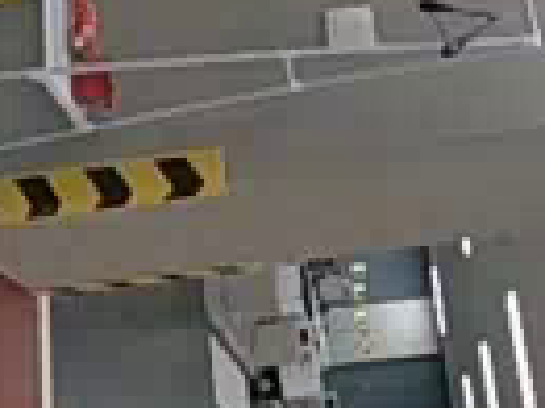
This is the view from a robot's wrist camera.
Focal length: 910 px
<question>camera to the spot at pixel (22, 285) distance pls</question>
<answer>approximately 294.2 centimeters</answer>
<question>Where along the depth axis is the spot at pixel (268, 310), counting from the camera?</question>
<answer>approximately 814.1 centimeters</answer>
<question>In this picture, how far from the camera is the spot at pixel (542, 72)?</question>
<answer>approximately 228.8 centimeters</answer>
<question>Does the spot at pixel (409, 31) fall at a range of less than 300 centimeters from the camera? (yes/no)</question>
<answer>yes</answer>
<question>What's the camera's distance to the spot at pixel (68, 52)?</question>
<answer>approximately 219.6 centimeters</answer>
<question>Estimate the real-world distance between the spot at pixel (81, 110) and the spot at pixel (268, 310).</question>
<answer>approximately 603.2 centimeters</answer>
